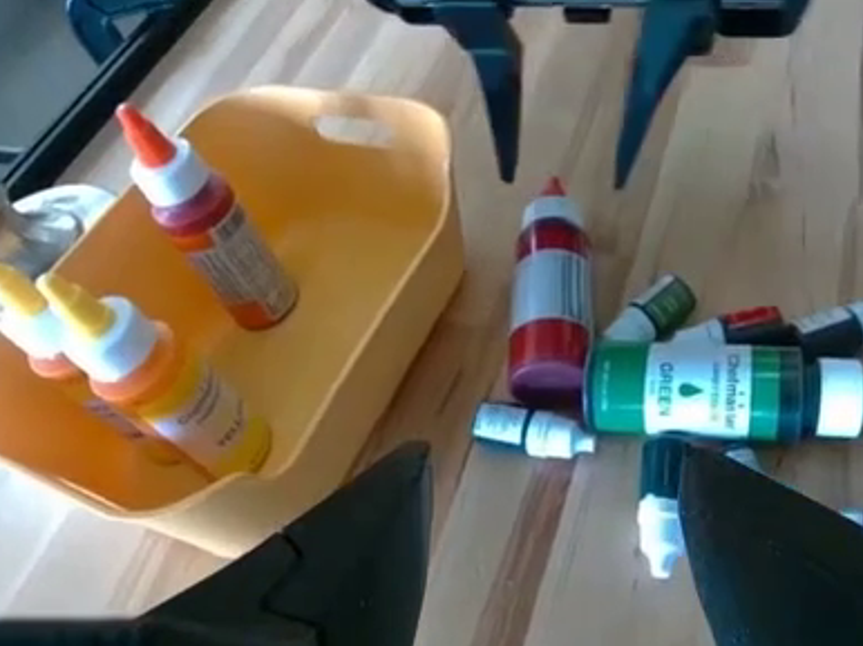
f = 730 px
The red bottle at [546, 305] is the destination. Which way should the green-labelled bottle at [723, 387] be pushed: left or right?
Left
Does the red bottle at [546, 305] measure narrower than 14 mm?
No
